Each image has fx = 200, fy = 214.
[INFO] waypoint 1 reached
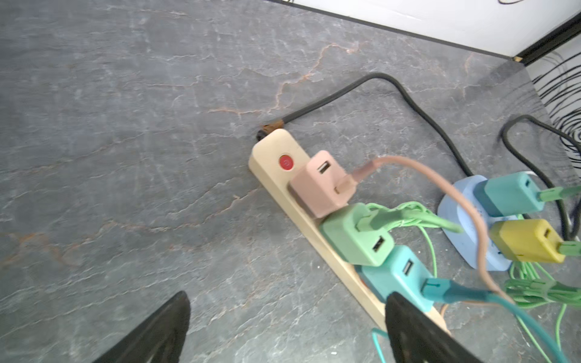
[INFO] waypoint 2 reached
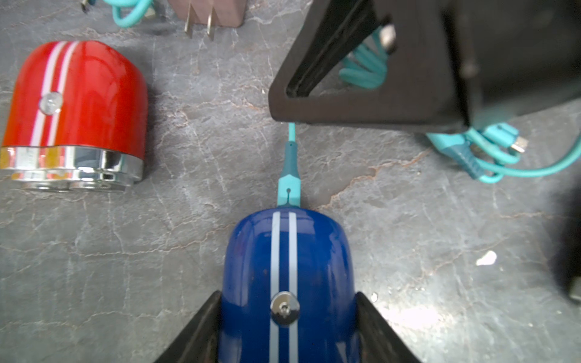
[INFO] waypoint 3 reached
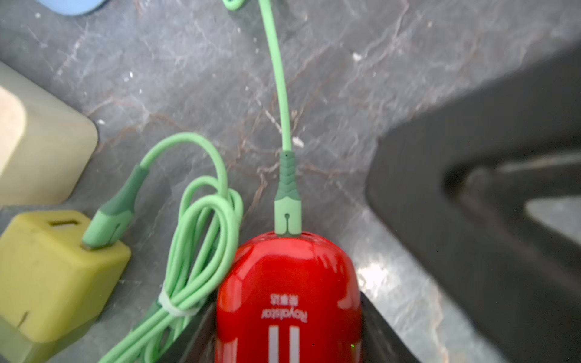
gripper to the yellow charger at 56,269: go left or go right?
left
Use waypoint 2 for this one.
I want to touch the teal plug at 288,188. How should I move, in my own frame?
0 millimeters left, then 42 millimeters up, then 25 millimeters forward
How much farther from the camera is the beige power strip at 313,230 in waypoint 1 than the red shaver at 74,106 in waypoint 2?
96 millimeters
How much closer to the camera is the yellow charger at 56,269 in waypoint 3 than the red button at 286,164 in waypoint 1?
118 millimeters
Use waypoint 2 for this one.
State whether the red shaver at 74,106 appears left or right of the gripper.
left
